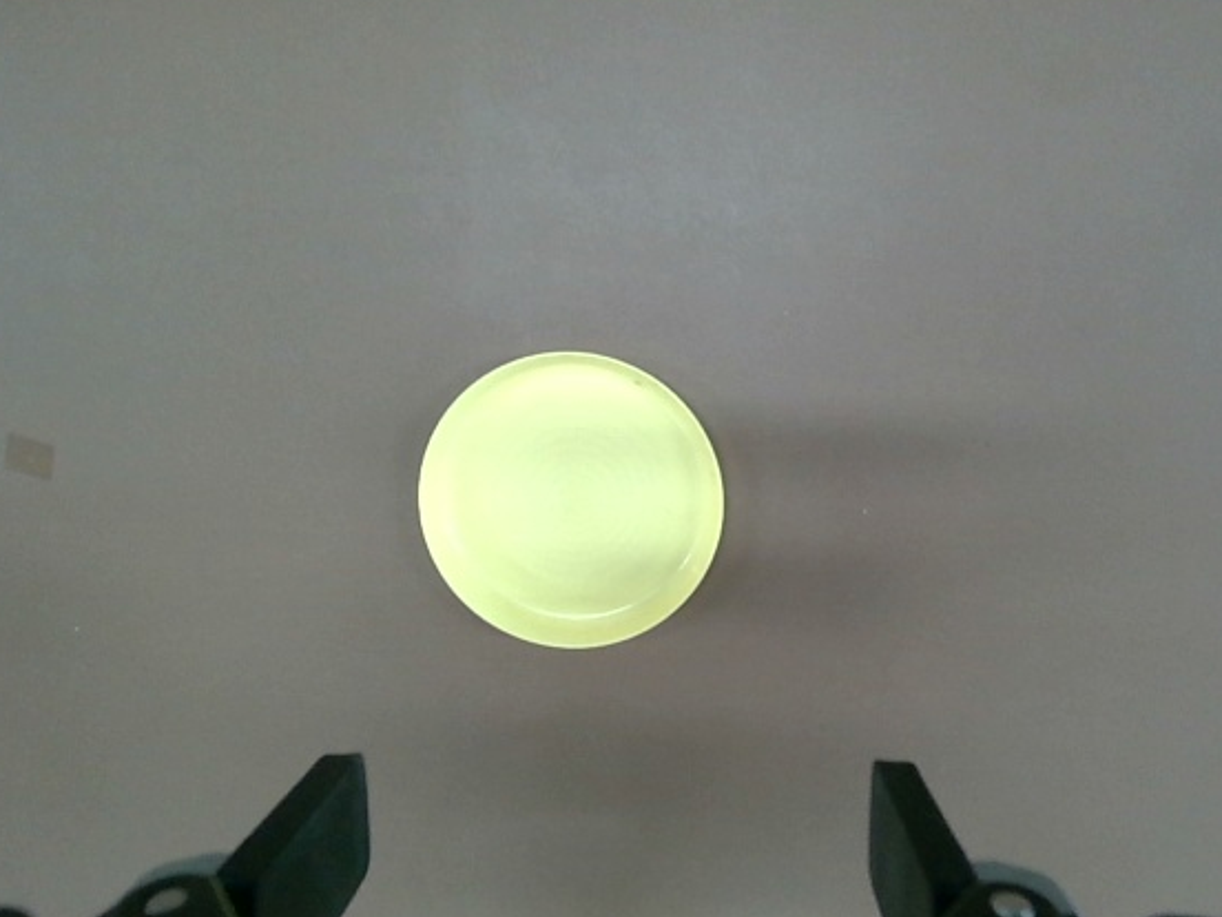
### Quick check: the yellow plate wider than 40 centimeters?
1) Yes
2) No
2

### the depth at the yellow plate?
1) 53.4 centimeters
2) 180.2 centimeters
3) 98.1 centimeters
1

